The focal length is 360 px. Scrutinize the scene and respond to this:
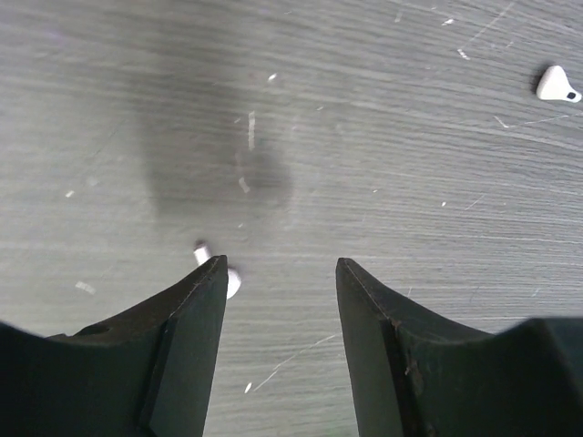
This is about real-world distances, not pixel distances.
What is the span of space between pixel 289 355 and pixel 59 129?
0.594 feet

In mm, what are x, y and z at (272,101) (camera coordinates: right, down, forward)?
(-6, -54, 161)

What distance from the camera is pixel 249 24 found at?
0.474ft

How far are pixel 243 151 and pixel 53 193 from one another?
85 mm

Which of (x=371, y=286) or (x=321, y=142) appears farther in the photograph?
(x=321, y=142)

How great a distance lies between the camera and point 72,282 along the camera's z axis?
6.90 inches

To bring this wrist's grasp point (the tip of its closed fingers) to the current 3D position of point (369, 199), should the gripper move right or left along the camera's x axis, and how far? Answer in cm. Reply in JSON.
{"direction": "right", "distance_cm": 4.8}

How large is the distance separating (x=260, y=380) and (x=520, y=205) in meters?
0.204

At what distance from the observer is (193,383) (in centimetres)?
9.7

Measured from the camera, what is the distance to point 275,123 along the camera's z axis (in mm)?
165

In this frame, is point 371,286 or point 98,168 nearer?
point 371,286

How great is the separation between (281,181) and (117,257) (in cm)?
8.9

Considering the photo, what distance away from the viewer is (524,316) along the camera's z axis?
0.281 meters

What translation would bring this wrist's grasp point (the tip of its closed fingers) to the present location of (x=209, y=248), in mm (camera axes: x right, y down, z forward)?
(-38, -4, 36)

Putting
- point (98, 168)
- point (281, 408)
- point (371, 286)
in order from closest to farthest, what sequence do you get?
1. point (371, 286)
2. point (98, 168)
3. point (281, 408)

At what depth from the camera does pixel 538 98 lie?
194 millimetres

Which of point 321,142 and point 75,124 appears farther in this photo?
point 321,142

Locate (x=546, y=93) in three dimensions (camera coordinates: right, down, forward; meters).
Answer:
(0.138, -0.069, 0.189)

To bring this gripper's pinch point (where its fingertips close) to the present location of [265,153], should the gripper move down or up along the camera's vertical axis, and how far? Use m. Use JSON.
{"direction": "up", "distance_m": 0.051}

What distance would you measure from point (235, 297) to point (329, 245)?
6.1 cm

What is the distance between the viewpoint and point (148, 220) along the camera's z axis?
6.73 inches

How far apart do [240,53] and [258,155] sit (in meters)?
0.045

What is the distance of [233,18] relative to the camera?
0.142m

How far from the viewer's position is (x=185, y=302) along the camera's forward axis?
0.094m

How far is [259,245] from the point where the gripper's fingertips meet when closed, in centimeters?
4.5

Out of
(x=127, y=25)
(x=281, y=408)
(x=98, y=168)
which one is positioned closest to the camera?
(x=127, y=25)

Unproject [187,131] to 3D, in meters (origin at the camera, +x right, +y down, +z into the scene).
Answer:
(-0.044, -0.040, 0.157)
